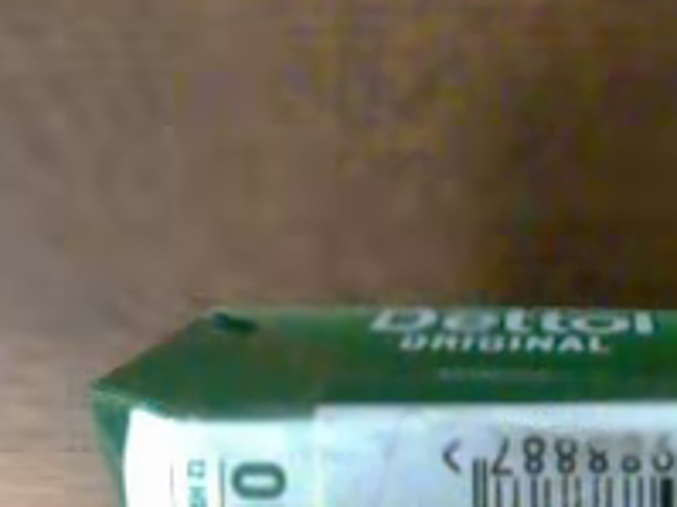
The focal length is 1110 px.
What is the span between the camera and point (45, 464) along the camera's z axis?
122 mm

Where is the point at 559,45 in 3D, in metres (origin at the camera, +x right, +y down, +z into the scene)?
(0.021, -0.019, 0.101)

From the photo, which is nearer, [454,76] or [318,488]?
[318,488]

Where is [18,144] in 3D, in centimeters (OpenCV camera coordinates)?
(-3.1, -1.0, 11.3)

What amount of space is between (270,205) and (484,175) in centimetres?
2.1

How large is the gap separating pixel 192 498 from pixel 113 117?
5.3cm

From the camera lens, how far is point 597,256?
0.11 metres

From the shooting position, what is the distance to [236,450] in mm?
66

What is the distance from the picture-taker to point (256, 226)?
4.37 inches

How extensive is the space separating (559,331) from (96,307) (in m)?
0.06

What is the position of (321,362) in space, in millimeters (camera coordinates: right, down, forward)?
(-1, 7, 73)

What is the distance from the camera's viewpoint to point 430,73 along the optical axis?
0.10 meters

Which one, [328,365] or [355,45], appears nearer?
[328,365]

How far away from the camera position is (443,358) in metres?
0.07

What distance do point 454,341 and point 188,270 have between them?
0.04m

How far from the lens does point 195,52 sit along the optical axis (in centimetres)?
10.7

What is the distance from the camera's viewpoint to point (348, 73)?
0.346 feet

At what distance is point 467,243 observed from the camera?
0.353 ft

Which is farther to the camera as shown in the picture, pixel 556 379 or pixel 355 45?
pixel 355 45
